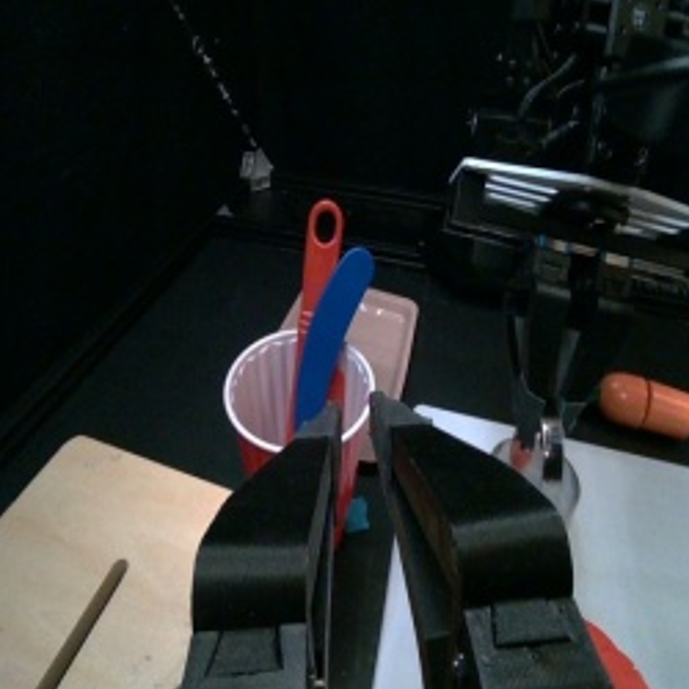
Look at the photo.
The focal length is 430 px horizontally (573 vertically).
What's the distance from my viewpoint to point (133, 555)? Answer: ~20 cm
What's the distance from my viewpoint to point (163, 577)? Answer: ~20 cm
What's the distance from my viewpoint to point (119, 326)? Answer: ~50 cm
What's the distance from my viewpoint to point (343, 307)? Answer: ~30 cm
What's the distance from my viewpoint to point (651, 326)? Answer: ~51 cm
